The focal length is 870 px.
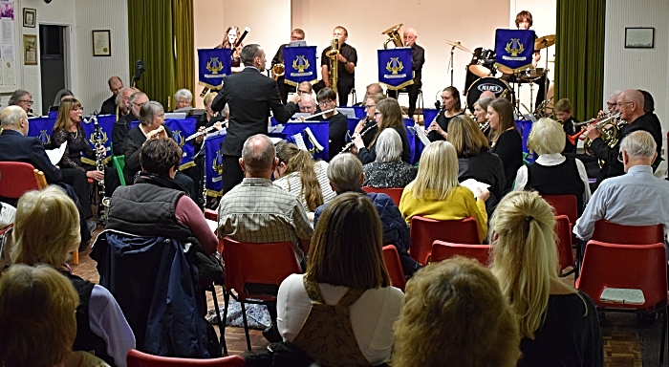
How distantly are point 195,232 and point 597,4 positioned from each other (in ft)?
28.8

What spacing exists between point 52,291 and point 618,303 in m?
3.00

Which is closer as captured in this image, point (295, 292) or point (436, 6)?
point (295, 292)

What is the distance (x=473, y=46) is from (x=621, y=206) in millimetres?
10973

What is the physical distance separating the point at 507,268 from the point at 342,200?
536 mm

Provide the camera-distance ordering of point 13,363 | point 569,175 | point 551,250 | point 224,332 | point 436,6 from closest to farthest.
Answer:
point 13,363 → point 551,250 → point 224,332 → point 569,175 → point 436,6

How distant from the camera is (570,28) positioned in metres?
11.4

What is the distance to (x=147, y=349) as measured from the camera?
3.81 metres

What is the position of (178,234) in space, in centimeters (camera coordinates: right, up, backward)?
(-68, -22, -382)

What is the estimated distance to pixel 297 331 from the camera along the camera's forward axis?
2.65 meters

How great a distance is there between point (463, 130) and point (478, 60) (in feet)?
22.3

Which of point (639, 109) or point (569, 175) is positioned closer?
point (569, 175)

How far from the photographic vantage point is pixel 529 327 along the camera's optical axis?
8.38 feet

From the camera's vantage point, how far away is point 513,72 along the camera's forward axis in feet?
37.2

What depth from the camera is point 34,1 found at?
11.2 meters

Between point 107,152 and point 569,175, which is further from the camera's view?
point 107,152

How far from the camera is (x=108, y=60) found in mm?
12547

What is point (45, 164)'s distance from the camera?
6707mm

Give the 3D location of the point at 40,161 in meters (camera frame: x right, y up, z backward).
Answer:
(-2.25, 0.16, -6.68)

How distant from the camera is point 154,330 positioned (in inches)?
149

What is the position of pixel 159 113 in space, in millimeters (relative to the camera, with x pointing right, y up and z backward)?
(-1490, 597, -7422)

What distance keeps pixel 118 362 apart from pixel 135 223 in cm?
104

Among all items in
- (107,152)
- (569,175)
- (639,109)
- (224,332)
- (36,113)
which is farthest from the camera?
(36,113)
